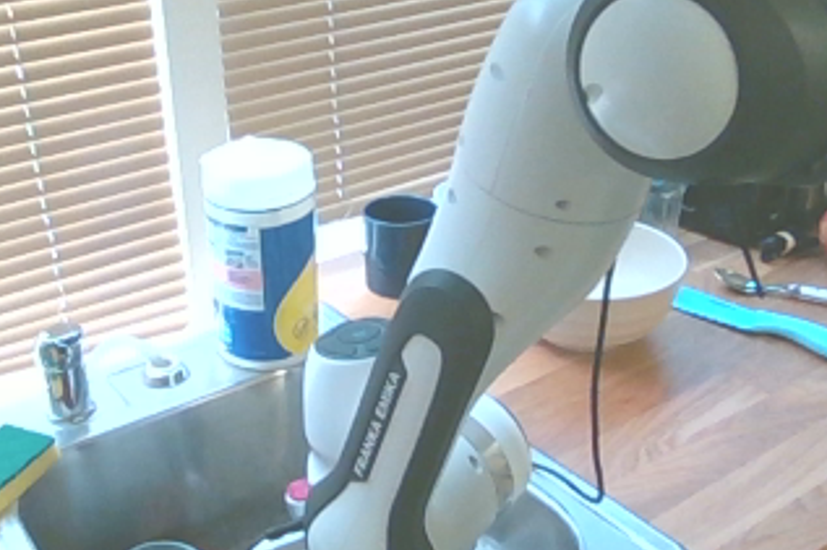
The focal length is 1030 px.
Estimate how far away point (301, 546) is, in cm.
81.2
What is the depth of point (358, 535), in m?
0.644
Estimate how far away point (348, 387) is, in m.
0.734
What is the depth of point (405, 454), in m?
0.614
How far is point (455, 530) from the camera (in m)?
0.657
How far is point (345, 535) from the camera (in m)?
0.650
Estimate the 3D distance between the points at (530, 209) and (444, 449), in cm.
15.1
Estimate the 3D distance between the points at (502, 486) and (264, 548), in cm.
20.9
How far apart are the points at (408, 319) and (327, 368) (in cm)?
16.2
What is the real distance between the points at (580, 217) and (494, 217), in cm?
4.6
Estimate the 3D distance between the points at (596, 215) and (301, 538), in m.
0.395
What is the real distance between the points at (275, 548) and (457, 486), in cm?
20.2
